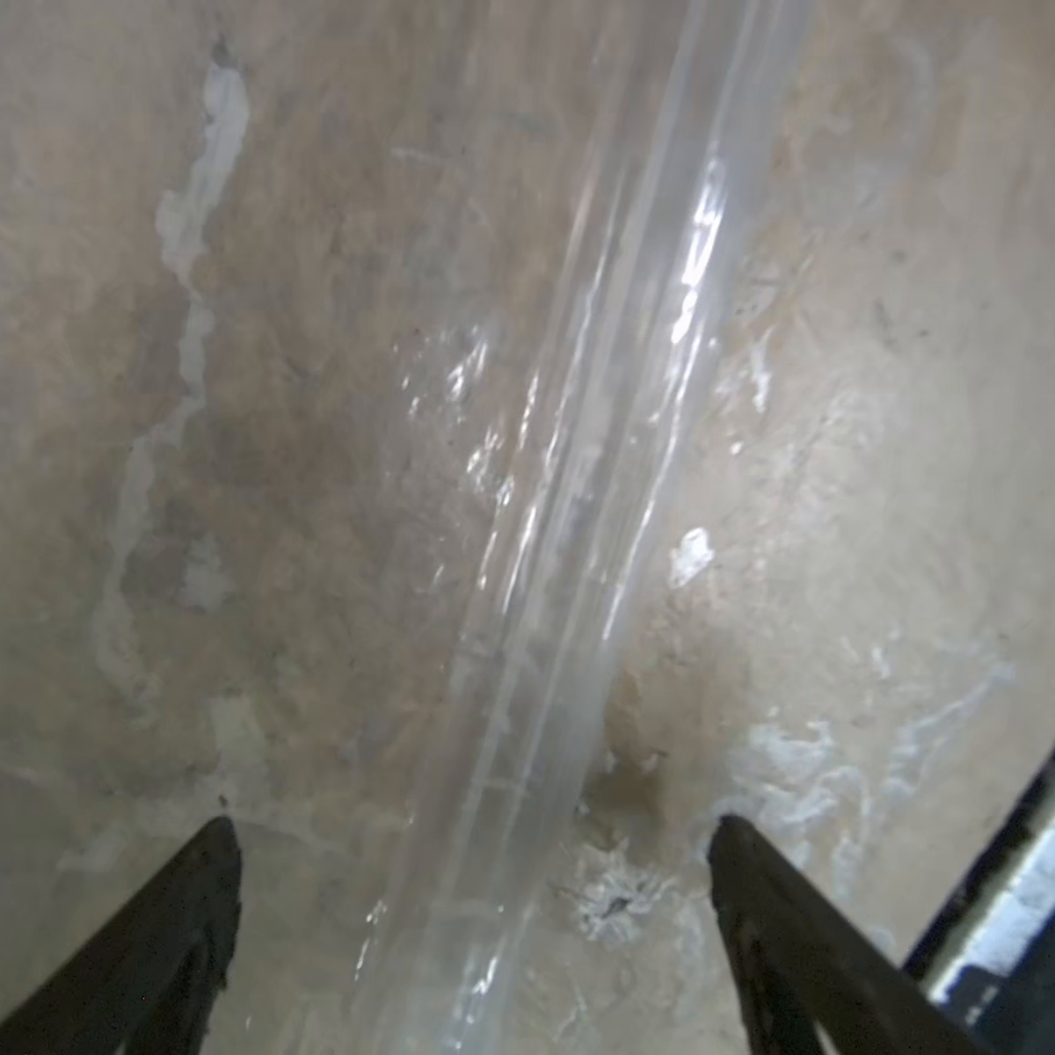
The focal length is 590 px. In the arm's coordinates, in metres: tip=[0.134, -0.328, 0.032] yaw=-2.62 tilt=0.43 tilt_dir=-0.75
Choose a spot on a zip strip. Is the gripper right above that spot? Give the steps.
Zip strip: at (631, 365)
Where the gripper would land: (499, 781)
Error right in the picture ≈ 0.025 m
Error up in the picture ≈ 0.076 m
Picture right, in the arm's axes = (cos(yaw), sin(yaw)) = (cos(-2.62), sin(-2.62)) = (-0.867, -0.498)
Picture up, in the arm's axes = (-sin(yaw), cos(yaw)) = (0.498, -0.867)
Move = error right * picture right + error up * picture up = 0.025 * (-0.867, -0.498) + 0.076 * (0.498, -0.867) = (0.016, -0.078) m
Goal = tip + move = (0.134, -0.328) + (0.016, -0.078) = (0.150, -0.406) m
Distance to move = sqrt(0.016^2 + (-0.078)^2) = 0.080 m
Lined up (within 0.02 m)? 0.080 >= 0.02, so no
